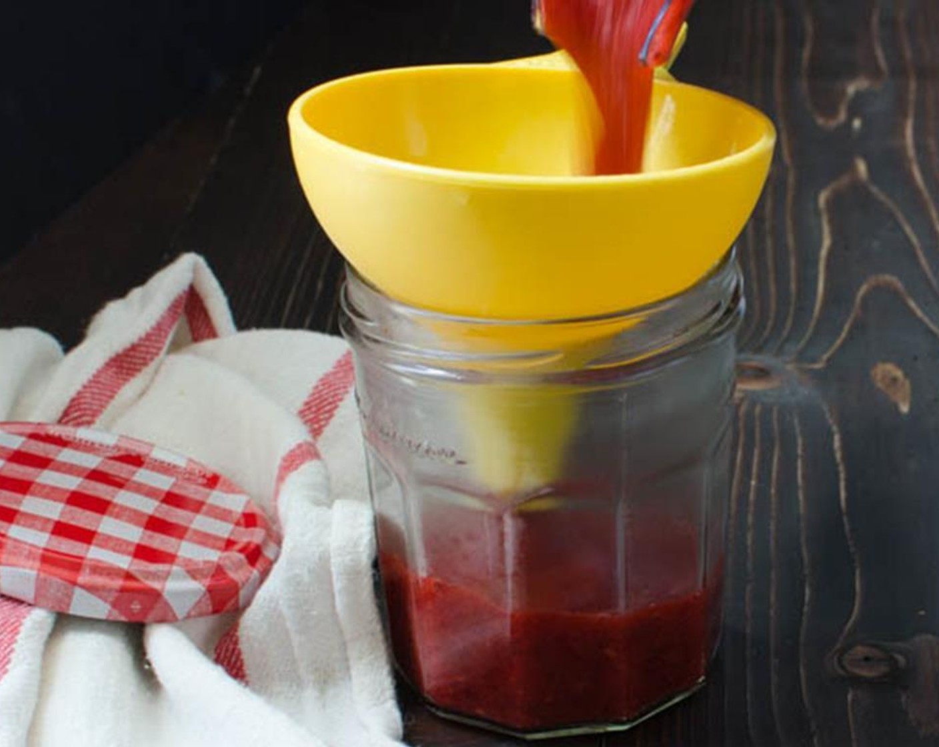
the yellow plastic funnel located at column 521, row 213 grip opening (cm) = 8.8
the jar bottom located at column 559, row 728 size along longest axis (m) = 0.063
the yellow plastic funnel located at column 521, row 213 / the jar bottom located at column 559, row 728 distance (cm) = 13.3
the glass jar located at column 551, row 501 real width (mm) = 78
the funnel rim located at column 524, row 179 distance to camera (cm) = 42.2
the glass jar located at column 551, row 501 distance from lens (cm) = 47.3
